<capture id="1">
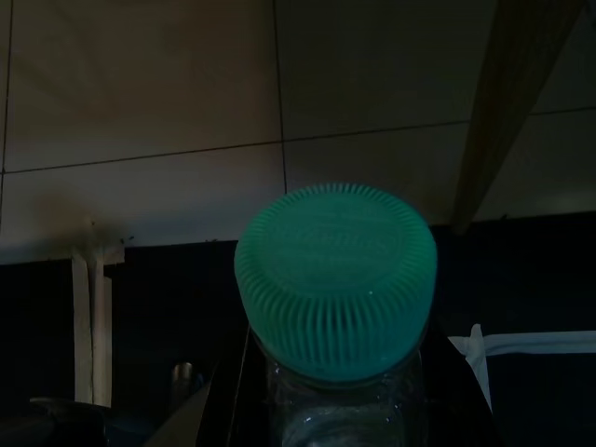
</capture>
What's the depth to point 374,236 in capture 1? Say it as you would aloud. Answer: seven centimetres
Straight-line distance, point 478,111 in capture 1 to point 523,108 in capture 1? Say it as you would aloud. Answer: four centimetres
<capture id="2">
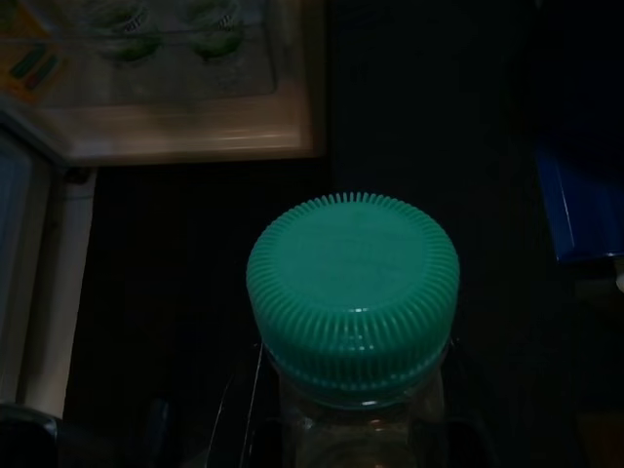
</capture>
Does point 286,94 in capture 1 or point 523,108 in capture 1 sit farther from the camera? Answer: point 286,94 in capture 1
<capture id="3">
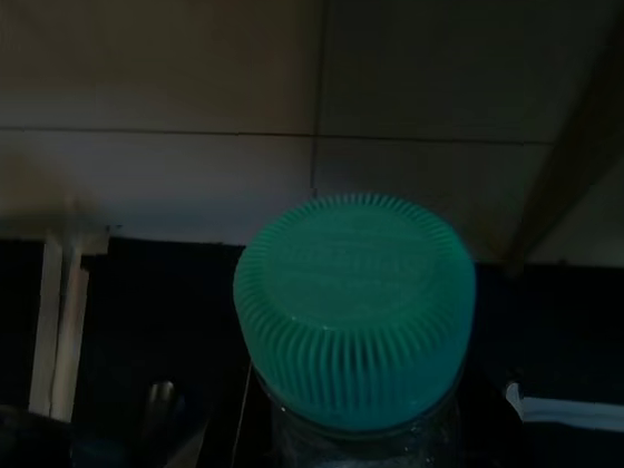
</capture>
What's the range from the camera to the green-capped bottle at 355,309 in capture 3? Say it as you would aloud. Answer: six centimetres
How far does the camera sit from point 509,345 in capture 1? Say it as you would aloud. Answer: fifty-six centimetres
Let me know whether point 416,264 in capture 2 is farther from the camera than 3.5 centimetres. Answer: yes
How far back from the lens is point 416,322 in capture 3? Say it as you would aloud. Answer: six centimetres
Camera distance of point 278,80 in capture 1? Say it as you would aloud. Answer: seventy centimetres
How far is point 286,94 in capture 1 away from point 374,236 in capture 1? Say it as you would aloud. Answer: sixty-seven centimetres
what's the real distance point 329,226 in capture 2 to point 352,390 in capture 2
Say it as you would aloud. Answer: three centimetres
